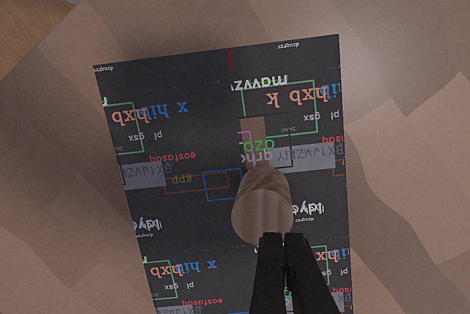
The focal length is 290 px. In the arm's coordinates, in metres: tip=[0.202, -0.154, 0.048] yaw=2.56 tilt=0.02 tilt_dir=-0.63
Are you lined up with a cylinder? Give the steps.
Cylinder: pixel (262, 205)
Going straight down, the gripper lands at: (280, 214)
Gap right in the picture ≈ -0.008 m
Gap up in the picture ≈ 0.004 m
Picture right, in the arm's axes = (cos(yaw), sin(yaw)) = (cos(2.56), sin(2.56)) = (-0.836, 0.549)
Picture up, in the arm's axes = (-sin(yaw), cos(yaw)) = (-0.549, -0.836)
Move = gap right · picture right + gap up · picture up = -0.008 · (-0.836, 0.549) + 0.004 · (-0.549, -0.836) = (0.004, -0.008) m
Goal = tip + move = (0.202, -0.154) + (0.004, -0.008) = (0.206, -0.162) m
Length of the move = √(0.004² + (-0.008)²) = 0.009 m
Lined up (within 0.02 m)? 0.009 < 0.02, so yes
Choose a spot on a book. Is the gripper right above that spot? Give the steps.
Book: pixel (205, 155)
Going straight down, the gripper lands at: (280, 214)
Gap right in the picture ≈ -0.041 m
Gap up in the picture ≈ 0.016 m
Picture right, in the arm's axes = (cos(yaw), sin(yaw)) = (cos(2.56), sin(2.56)) = (-0.836, 0.549)
Picture up, in the arm's axes = (-sin(yaw), cos(yaw)) = (-0.549, -0.836)
Move = gap right · picture right + gap up · picture up = -0.041 · (-0.836, 0.549) + 0.016 · (-0.549, -0.836) = (0.025, -0.036) m
Goal = tip + move = (0.202, -0.154) + (0.025, -0.036) = (0.227, -0.190) m
Length of the move = √(0.025² + (-0.036)²) = 0.044 m
Lined up (within 0.02 m)? 0.044 ≥ 0.02, so no
